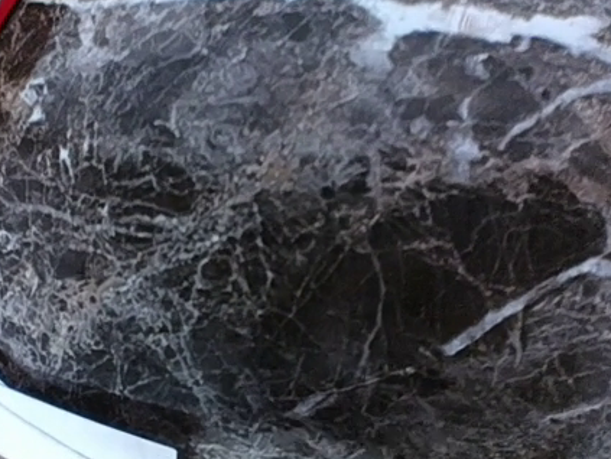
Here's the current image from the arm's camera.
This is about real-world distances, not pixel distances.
[request] dist the spot at pixel (19, 347) to the spot at pixel (119, 295)?
[reply] 4.5 centimetres
[request] What distance is the spot at pixel (119, 295) from the camera at?
[reply] 12.7 centimetres
[request] Which of these two is further from the camera: the spot at pixel (533, 377), the spot at pixel (19, 347)?
[reply] the spot at pixel (19, 347)
[request] How far is the spot at pixel (317, 20) located from the spot at pixel (552, 394)?
[reply] 10.7 centimetres
[request] 20 centimetres — is the spot at pixel (449, 233) closer than that to the camera?
[reply] yes
[request] Work out how far the spot at pixel (317, 20) is from the camera's viewpoint.
[reply] 12.0 centimetres
[request] Which one's nearer, the spot at pixel (127, 338) or the spot at pixel (552, 394)?
[reply] the spot at pixel (552, 394)
